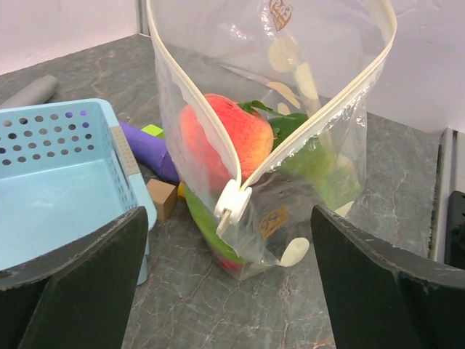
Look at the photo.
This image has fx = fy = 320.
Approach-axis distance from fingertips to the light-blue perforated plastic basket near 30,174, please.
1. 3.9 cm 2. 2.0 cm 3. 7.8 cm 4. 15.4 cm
4
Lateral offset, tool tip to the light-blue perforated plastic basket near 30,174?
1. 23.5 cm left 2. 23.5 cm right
1
